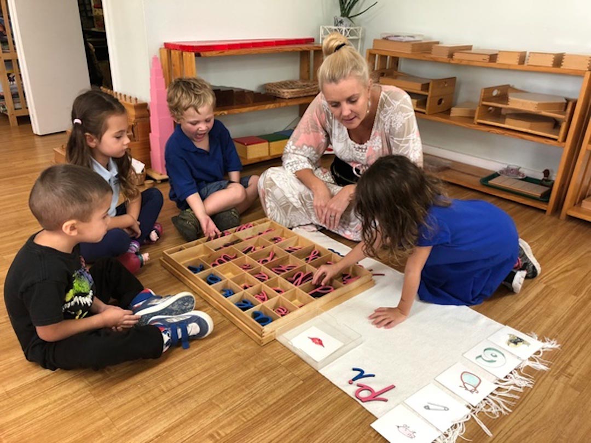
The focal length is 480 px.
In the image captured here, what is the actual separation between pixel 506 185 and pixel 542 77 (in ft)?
1.94

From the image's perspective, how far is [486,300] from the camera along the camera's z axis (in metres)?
1.61

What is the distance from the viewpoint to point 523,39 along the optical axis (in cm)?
250

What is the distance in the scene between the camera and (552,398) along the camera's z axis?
1.22 metres

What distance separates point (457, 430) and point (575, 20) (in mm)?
2123

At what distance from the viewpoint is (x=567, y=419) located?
3.78 ft

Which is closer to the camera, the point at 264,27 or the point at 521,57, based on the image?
the point at 521,57

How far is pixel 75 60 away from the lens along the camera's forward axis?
3.41 meters

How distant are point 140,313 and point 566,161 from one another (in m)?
1.96

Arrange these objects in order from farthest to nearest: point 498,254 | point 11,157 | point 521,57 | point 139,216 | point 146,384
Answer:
point 11,157
point 521,57
point 139,216
point 498,254
point 146,384

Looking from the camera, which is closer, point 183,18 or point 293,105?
point 183,18

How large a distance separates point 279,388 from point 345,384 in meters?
0.17

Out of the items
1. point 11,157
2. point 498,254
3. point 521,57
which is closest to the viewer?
point 498,254

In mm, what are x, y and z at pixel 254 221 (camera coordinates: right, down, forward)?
(-179, -1, 2090)

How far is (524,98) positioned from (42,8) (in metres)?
3.02

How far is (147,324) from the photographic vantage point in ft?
4.41

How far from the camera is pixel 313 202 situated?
78.4 inches

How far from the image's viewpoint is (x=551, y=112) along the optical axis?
2.19m

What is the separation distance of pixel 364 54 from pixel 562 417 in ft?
9.09

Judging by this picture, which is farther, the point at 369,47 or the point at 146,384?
the point at 369,47

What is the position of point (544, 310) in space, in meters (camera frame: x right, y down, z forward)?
(0.82, 0.29, 1.56)

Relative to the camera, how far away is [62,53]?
3.33m

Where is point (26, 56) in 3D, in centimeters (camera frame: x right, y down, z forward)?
(-179, -110, 317)
